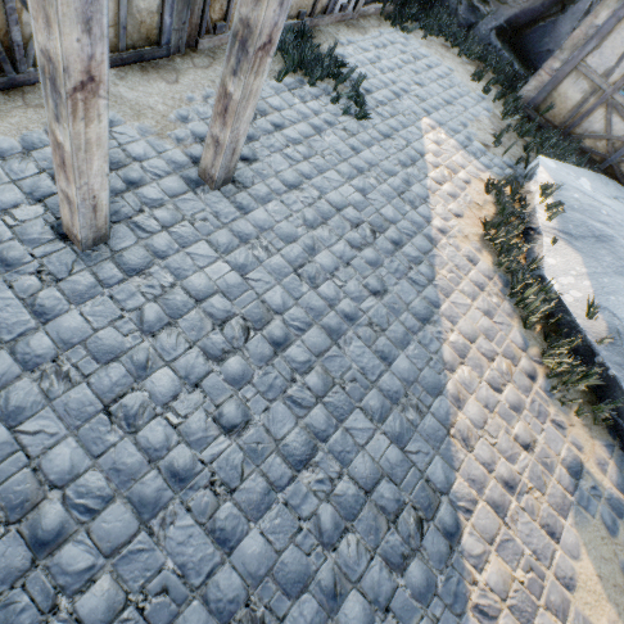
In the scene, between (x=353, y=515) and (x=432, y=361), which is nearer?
(x=353, y=515)

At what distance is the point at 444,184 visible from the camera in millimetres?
5611

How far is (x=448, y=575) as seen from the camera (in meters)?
3.21

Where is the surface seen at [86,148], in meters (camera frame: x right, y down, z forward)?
(-1.37, -0.99, 2.35)

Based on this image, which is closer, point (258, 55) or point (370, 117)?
point (258, 55)

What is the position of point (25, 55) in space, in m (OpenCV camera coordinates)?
(-2.60, -2.32, 3.44)

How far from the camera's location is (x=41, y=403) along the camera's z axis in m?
2.60

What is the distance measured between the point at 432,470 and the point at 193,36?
17.6ft

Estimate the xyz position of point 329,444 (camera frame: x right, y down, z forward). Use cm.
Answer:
(12, 103, 328)

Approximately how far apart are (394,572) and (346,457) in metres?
0.81

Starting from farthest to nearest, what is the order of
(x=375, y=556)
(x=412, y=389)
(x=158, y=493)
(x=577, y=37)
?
1. (x=577, y=37)
2. (x=412, y=389)
3. (x=375, y=556)
4. (x=158, y=493)

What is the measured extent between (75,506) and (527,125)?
8.03 m

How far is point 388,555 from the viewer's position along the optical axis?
3092 millimetres

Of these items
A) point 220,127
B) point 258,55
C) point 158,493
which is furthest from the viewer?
point 220,127

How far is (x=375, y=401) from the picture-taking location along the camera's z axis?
3.63 metres

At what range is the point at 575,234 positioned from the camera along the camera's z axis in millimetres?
5651

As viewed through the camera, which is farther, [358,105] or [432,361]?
[358,105]

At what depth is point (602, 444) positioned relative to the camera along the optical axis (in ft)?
14.7

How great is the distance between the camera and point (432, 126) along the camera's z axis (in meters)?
6.21

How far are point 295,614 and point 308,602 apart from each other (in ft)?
0.34

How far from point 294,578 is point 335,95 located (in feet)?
17.8

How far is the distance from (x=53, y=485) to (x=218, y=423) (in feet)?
3.51

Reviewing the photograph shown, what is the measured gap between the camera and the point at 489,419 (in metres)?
4.05
